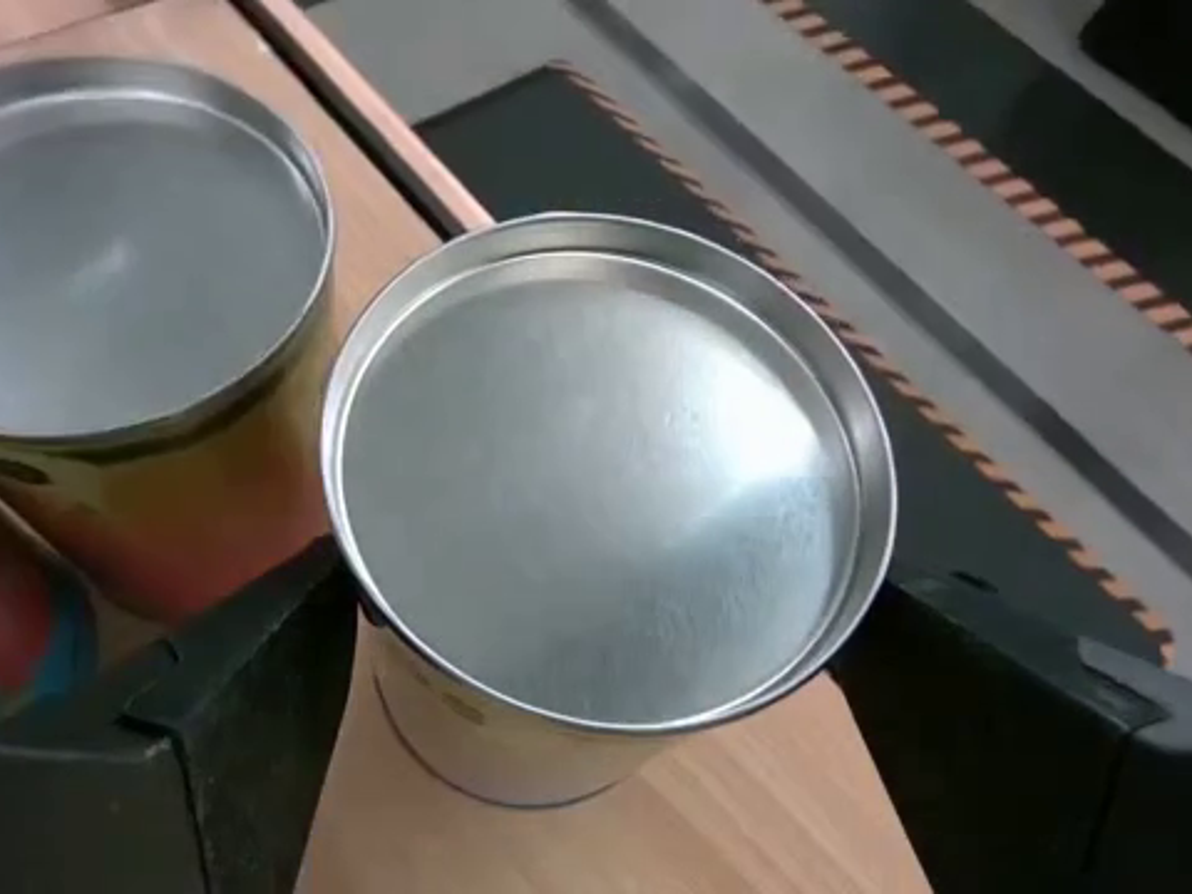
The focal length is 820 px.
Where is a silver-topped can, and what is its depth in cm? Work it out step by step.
Position in the image: (612, 497)
Endpoints: (470, 237), (714, 726)
Span in pixels = √((714 - 470)² + (726 - 237)²) = 546 px
Real span ≈ 6.1 cm
Distance = focal length × real span / span in pixels = 820 × 6.1 / 546 = 9.2 cm
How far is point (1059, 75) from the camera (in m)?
1.840
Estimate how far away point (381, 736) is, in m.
0.182
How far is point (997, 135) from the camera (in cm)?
171.4
